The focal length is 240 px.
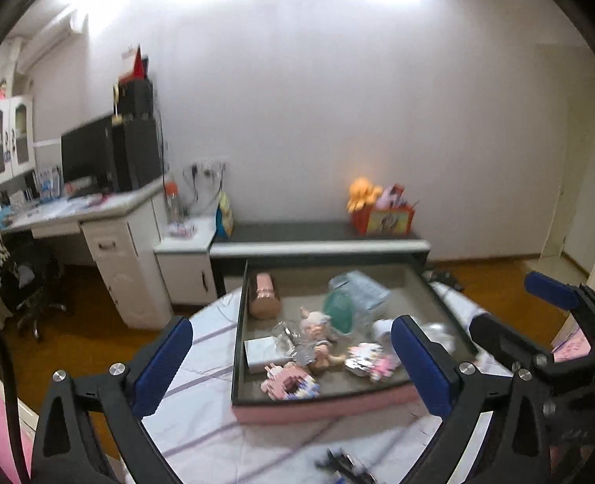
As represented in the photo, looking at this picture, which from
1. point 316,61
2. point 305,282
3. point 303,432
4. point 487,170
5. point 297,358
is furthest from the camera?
point 487,170

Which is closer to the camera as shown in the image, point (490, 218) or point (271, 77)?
point (271, 77)

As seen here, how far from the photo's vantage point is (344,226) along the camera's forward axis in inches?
54.45

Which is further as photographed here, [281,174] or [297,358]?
[281,174]

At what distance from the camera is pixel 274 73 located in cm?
105.5

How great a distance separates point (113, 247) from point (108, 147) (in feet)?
1.59

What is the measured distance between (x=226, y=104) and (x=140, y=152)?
517mm

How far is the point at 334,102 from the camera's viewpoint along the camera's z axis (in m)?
1.15

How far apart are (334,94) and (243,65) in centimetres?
51.6

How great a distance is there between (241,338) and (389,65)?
4.970 feet

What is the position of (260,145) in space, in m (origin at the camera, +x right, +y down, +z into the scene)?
(-0.198, -0.525, 1.232)

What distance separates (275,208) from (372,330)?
3.888 ft

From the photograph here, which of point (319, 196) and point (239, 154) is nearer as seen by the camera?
point (239, 154)

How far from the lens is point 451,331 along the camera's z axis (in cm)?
25.4

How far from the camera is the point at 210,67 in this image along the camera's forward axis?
39.24 inches

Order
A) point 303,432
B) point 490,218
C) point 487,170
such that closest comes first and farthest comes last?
point 303,432
point 487,170
point 490,218

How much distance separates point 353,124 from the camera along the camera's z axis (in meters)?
1.22

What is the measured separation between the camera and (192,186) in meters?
1.28

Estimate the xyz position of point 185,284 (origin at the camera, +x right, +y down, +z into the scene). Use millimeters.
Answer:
(-581, 217, 1147)

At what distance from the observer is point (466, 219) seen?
1.54 m

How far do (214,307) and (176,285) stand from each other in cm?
95.7

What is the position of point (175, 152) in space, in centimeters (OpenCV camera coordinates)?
(-69.2, -51.9, 119.0)

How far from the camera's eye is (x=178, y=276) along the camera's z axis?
1121 mm
